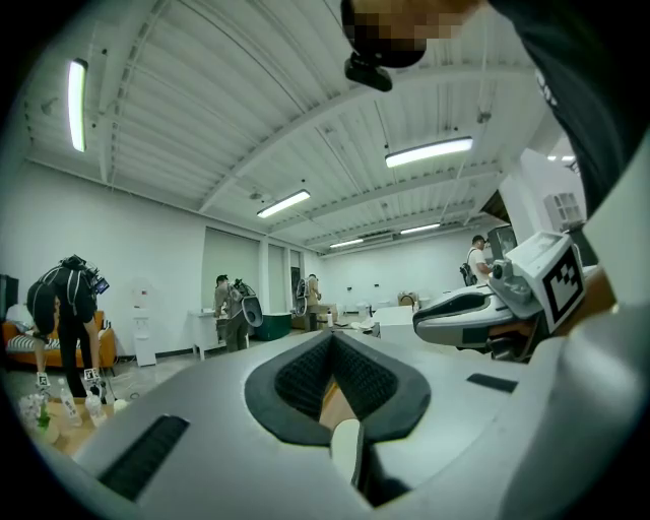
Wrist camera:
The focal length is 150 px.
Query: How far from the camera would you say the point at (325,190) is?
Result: Roughly 105.5 in.
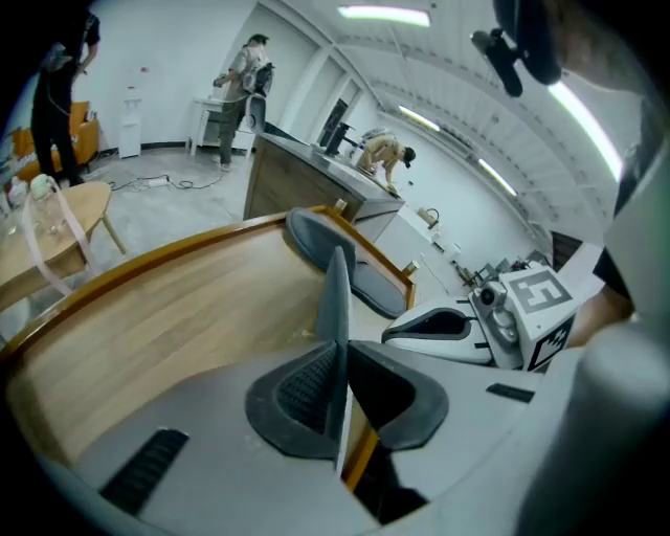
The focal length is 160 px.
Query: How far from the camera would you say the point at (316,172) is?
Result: Roughly 15.5 in.
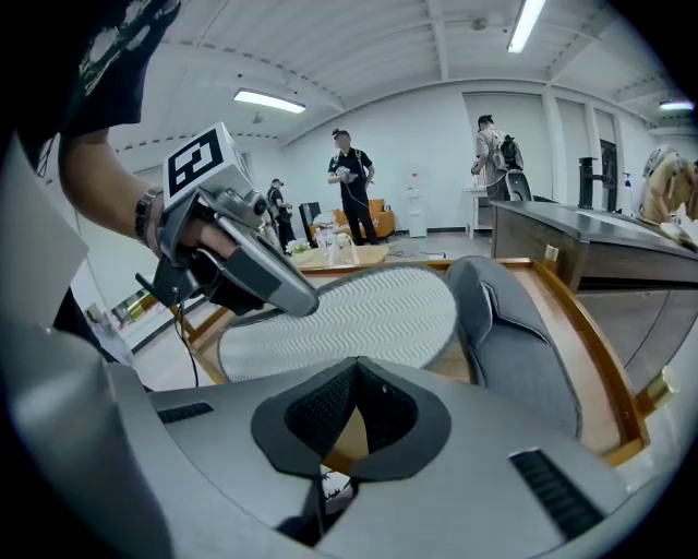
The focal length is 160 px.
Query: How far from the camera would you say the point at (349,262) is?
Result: Roughly 41.6 in.
